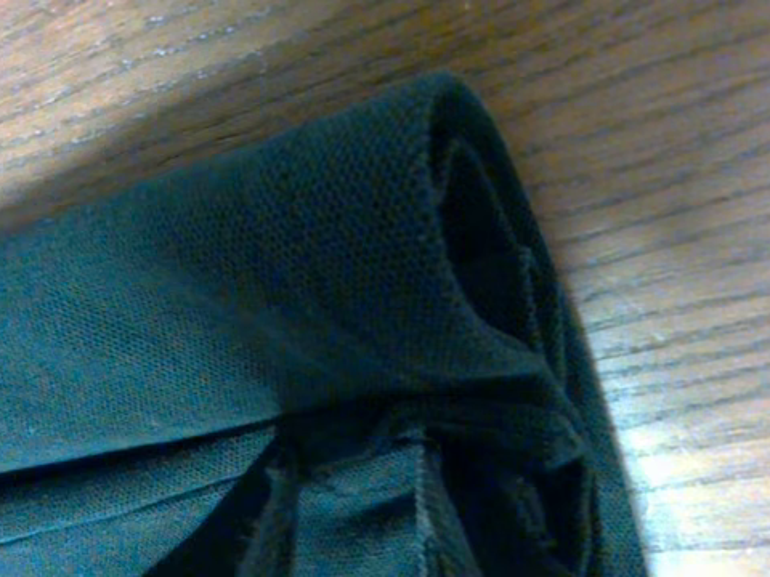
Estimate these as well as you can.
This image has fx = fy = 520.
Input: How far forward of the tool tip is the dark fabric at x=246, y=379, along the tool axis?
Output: 0.5 cm
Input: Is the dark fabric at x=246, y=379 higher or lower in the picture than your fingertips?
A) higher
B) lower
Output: A
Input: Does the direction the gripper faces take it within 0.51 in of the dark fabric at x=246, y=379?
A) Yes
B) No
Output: B
